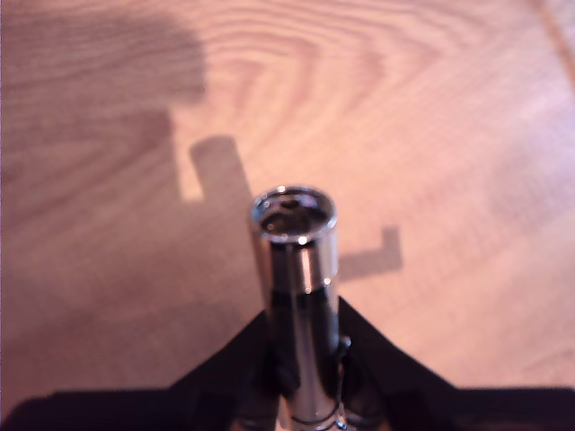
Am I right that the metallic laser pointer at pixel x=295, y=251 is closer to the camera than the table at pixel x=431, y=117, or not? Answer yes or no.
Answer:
Yes.
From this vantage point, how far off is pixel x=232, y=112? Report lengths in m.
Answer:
0.153 m.
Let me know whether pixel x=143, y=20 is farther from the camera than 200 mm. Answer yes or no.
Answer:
No.
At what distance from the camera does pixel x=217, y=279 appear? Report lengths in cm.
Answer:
14.9 cm.
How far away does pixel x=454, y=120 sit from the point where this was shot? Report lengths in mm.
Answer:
186 mm.
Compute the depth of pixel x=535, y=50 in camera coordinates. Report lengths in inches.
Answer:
8.0 in.
